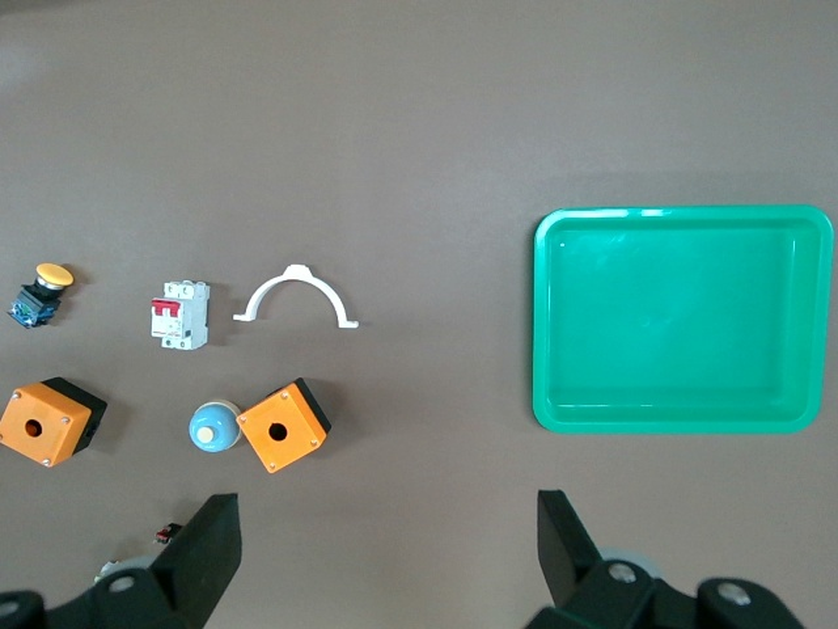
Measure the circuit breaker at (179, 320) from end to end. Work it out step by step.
Actual span ~ 7.8 cm
Edge pixels: (178, 349), (181, 282)
Span in pixels = sqrt((181 - 178)**2 + (349 - 282)**2) = 67 px
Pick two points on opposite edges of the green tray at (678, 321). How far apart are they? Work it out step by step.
Actual span ~ 26.1 cm
Edge pixels: (682, 207), (682, 431)
Span in pixels = 431 - 207 = 224 px
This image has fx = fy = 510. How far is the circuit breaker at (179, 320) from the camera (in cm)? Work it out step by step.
Distance from the camera = focal length * actual span / span in pixels = 510 * 7.8 / 67 = 59.4 cm
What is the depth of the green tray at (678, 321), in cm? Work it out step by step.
Distance from the camera = focal length * actual span / span in pixels = 510 * 26.1 / 224 = 59.4 cm
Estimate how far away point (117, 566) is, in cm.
67.2
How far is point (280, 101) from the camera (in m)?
0.60
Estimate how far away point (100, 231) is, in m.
0.63
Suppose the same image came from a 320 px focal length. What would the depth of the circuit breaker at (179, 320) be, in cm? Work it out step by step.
Distance from the camera = focal length * actual span / span in pixels = 320 * 7.8 / 67 = 37.3 cm
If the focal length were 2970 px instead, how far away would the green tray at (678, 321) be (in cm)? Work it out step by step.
Distance from the camera = focal length * actual span / span in pixels = 2970 * 26.1 / 224 = 346.1 cm
